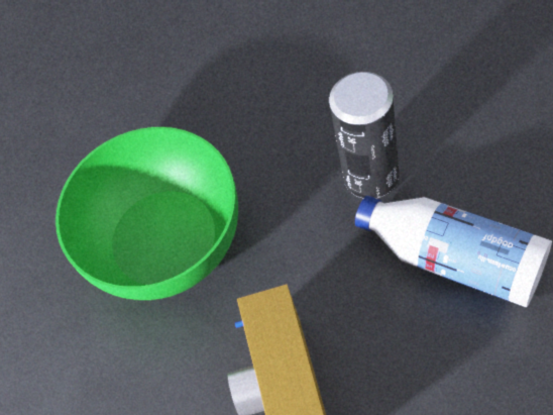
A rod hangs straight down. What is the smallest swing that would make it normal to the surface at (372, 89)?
0 degrees
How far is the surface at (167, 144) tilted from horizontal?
79 degrees
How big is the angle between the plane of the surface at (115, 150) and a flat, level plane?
85 degrees
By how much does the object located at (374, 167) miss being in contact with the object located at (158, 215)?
9.8 cm
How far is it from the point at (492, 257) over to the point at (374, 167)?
13.3 cm
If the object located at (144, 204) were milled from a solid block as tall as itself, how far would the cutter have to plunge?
6.5 cm
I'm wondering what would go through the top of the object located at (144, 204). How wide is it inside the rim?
16.3 cm
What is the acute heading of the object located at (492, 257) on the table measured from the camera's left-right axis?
27 degrees
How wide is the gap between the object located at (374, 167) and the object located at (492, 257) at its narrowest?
1.3 cm
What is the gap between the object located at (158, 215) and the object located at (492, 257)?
10.6 cm
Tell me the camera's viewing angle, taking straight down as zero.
31 degrees
